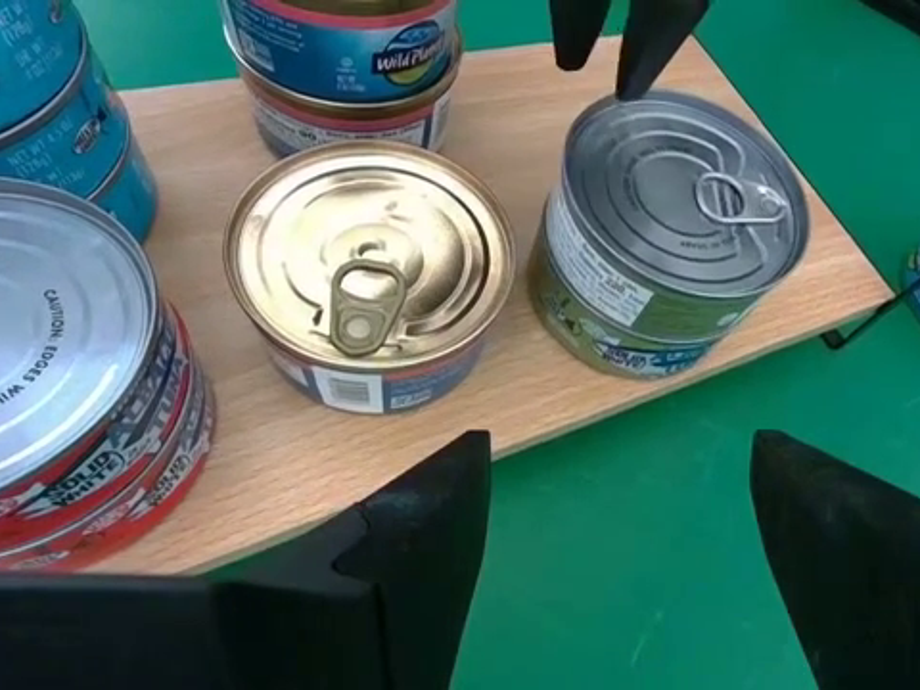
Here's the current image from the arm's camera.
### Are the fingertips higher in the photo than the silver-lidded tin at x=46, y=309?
No

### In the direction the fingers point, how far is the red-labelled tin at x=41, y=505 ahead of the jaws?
Approximately 16 mm

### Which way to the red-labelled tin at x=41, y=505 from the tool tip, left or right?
Left

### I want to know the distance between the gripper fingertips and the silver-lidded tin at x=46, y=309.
Approximately 133 mm

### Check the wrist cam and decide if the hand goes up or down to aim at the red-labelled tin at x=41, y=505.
Down

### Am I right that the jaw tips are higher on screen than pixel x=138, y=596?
Yes

